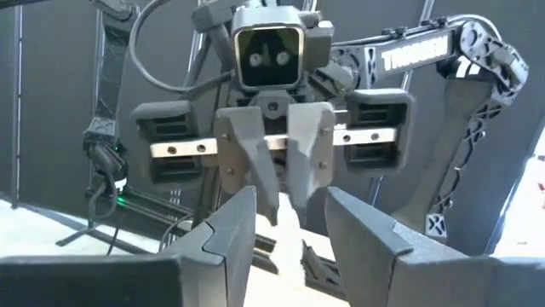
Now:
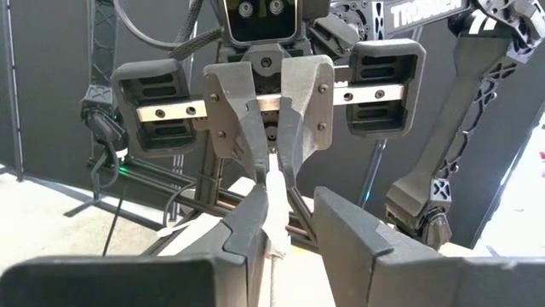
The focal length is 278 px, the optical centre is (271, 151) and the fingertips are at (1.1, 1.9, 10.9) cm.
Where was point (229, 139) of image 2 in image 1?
[237, 175]
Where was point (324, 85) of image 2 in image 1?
[326, 129]
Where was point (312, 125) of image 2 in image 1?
[315, 164]
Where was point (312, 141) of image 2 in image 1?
[314, 179]
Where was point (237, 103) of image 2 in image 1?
[247, 144]
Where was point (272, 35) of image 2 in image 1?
[277, 81]
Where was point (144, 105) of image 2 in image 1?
[157, 142]
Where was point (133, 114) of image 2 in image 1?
[146, 150]
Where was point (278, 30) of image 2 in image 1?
[282, 77]
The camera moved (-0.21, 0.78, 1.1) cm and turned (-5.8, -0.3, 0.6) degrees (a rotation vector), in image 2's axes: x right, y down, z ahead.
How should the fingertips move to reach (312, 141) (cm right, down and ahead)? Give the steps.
In image 1: (314, 179)
Lens distortion: small
Corrected for the turn = (314, 179) rotated by (5.8, 0.3, -0.6) degrees = (315, 150)
Parallax in y = 150 - 141 = 9 px, too small to triangulate
Depth by eye ≈ 17.2 cm
Right of the camera = (x - centre x) × depth / focal length = (312 - 271) × 17.2 / 278 = 2.5 cm
Down from the camera = (y - centre y) × depth / focal length = (141 - 151) × 17.2 / 278 = -0.6 cm
Offset = (right, down, depth) - fingertips = (2.5, -0.6, 17.2) - (1.1, 1.9, 10.9) = (1.4, -2.5, 6.3) cm
Would the fingertips close on that exact spot? no
